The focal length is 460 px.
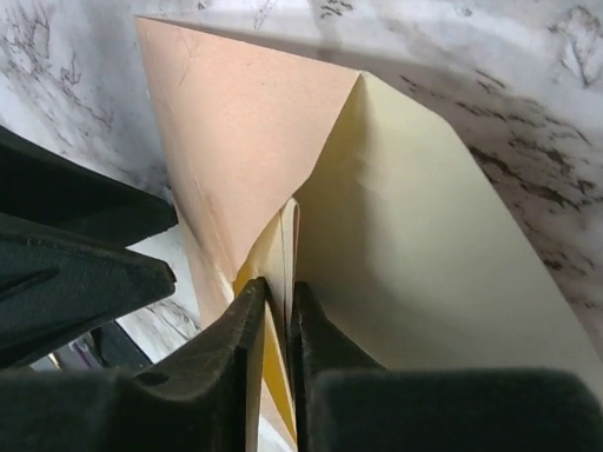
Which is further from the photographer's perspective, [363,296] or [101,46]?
[101,46]

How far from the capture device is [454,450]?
0.030 meters

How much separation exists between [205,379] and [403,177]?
0.188 ft

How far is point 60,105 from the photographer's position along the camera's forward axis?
0.243 meters

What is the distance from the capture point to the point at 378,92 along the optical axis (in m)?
0.096

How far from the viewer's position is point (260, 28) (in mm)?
116

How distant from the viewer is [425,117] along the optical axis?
9.1 centimetres

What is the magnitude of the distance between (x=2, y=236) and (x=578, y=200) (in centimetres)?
14.3

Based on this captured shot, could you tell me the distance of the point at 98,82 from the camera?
198 millimetres

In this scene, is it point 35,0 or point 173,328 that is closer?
point 35,0

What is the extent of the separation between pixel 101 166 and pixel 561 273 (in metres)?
0.218

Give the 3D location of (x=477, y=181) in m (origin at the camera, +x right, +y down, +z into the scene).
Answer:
(0.034, -0.009, 0.090)

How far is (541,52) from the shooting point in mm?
75

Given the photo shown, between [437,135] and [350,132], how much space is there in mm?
21

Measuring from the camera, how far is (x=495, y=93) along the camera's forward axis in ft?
0.271

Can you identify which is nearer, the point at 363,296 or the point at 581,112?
the point at 581,112

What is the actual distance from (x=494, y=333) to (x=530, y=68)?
0.055m

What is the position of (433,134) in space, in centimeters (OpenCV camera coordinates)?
(2.6, -1.8, 9.1)

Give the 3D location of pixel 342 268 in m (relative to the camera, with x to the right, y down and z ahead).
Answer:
(0.011, 0.012, 0.124)

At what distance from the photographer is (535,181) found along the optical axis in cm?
8.4

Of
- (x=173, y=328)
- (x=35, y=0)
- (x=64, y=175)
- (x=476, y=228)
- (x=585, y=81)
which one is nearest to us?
(x=585, y=81)

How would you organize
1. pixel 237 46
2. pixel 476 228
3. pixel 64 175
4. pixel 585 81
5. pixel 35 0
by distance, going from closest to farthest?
pixel 585 81 < pixel 476 228 < pixel 237 46 < pixel 64 175 < pixel 35 0

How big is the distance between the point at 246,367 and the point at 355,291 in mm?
43
